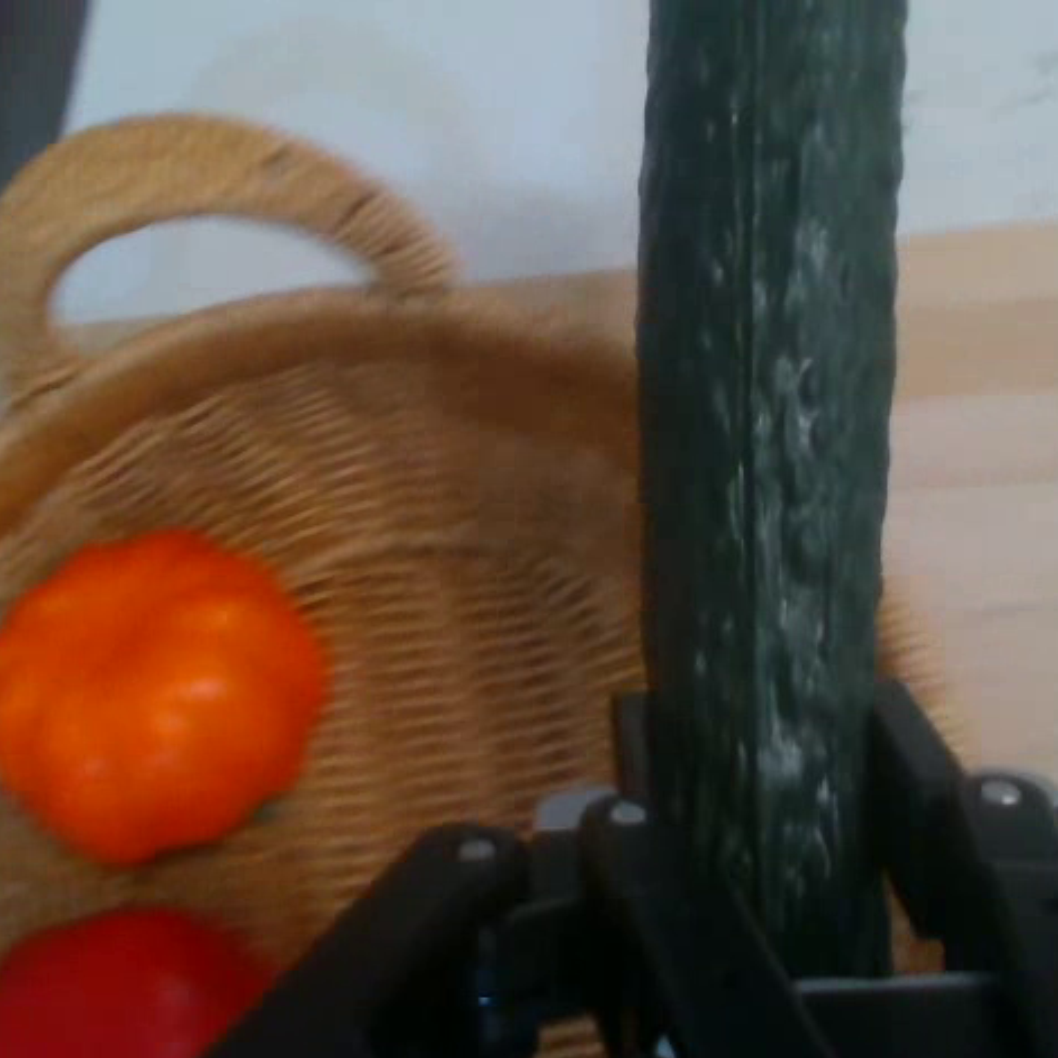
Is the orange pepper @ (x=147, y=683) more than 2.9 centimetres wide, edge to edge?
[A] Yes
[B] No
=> A
